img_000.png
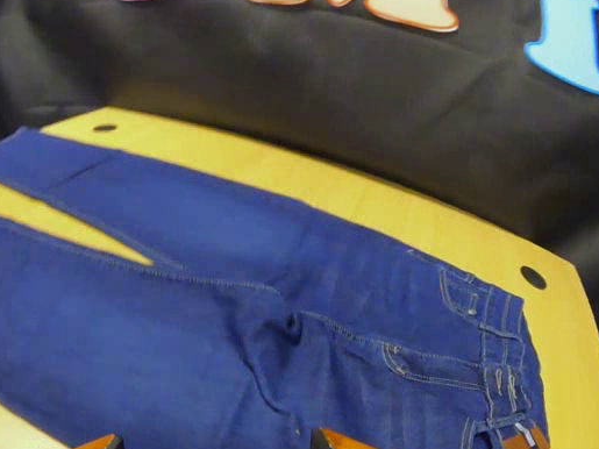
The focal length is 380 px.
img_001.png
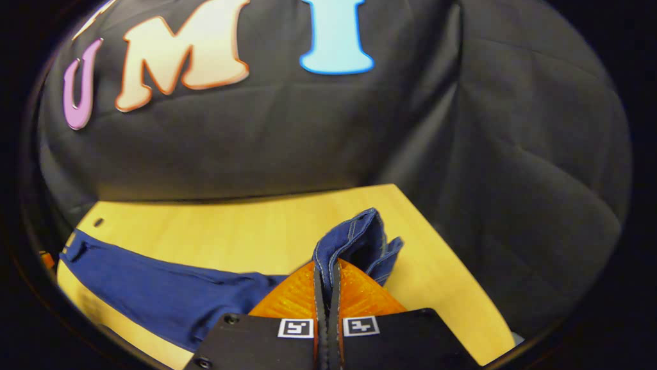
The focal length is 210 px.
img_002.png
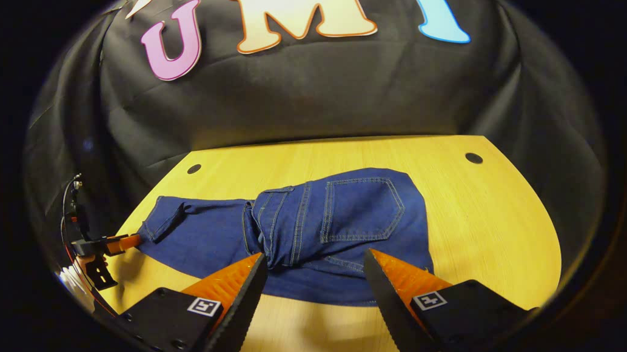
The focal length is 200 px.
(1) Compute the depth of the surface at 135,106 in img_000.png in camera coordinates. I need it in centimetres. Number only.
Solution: 73.4
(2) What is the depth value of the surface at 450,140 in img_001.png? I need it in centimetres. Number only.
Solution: 57.2
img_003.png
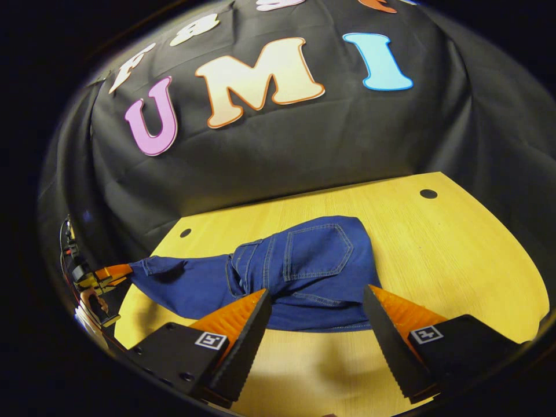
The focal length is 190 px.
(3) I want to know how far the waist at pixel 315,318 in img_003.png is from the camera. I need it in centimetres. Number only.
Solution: 23.3
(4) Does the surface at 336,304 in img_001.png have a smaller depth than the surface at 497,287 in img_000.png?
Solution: Yes
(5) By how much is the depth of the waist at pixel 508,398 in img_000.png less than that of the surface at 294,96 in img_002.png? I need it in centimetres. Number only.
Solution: 19.9
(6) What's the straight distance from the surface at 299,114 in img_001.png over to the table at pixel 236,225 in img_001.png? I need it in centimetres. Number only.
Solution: 32.7
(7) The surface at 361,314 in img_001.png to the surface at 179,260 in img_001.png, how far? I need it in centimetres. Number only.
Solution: 42.1
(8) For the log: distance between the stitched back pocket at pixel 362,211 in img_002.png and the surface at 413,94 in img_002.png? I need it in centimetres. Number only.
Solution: 42.1
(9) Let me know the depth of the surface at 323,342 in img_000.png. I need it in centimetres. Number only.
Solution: 31.2
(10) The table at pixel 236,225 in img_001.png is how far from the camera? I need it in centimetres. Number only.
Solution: 43.9
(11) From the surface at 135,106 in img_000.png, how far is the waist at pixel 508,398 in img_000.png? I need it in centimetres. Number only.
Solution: 86.9
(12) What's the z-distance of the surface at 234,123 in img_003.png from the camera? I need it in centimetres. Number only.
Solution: 51.2
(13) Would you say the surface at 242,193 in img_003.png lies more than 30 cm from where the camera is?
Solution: Yes
